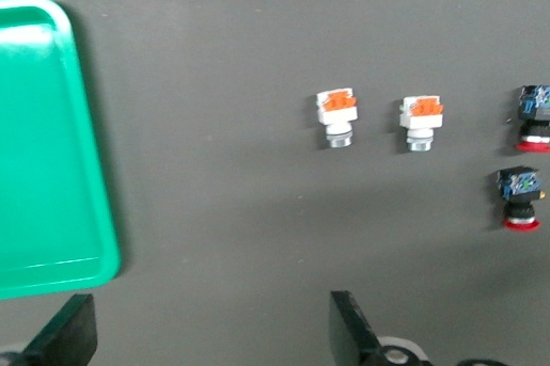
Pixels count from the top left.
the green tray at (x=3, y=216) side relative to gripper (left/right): left
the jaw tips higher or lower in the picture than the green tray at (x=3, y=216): lower
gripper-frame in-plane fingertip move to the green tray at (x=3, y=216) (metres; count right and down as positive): (-0.277, 0.029)
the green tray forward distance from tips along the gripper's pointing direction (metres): 0.331
